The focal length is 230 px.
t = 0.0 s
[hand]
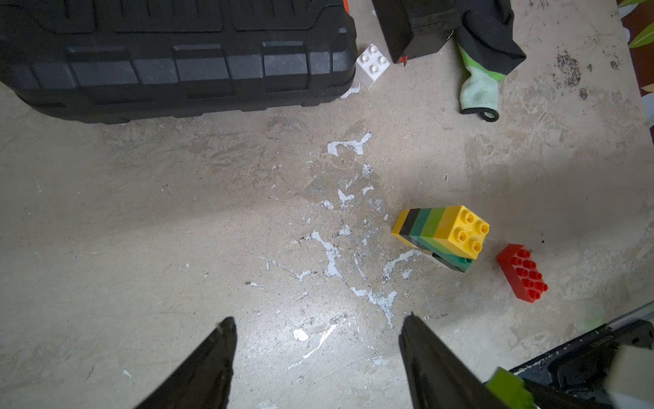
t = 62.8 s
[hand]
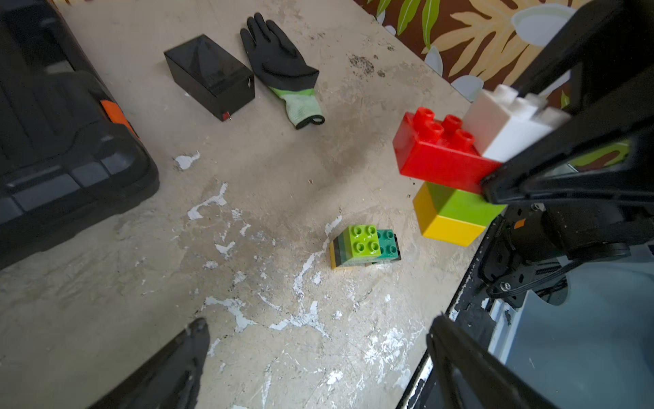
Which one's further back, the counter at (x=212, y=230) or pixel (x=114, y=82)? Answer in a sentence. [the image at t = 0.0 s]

Checking the counter at (x=212, y=230) against pixel (x=114, y=82), the farther from the camera turns out to be the counter at (x=212, y=230).

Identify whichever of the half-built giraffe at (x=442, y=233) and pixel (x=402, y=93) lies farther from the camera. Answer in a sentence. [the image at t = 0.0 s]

As for the half-built giraffe at (x=442, y=233) and pixel (x=402, y=93), the farther away is pixel (x=402, y=93).

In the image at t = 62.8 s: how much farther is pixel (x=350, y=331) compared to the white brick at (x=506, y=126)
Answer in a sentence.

Pixel (x=350, y=331) is more remote from the camera than the white brick at (x=506, y=126) by 17.6 centimeters.

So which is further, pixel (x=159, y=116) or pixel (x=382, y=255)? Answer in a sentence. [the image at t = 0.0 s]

Of pixel (x=159, y=116) and pixel (x=382, y=255), the one sitting further away is pixel (x=382, y=255).

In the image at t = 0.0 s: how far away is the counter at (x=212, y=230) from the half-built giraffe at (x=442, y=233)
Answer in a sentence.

The distance from the half-built giraffe at (x=442, y=233) to the counter at (x=212, y=230) is 22.3 centimeters.

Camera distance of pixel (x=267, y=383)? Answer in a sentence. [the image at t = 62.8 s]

The depth of pixel (x=267, y=383) is 23.5 centimeters.

